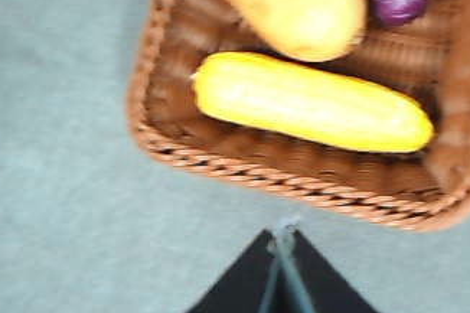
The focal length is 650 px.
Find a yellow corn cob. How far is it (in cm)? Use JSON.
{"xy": [253, 90], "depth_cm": 34.4}
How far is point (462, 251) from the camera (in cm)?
36.8
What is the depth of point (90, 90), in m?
0.42
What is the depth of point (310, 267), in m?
0.11
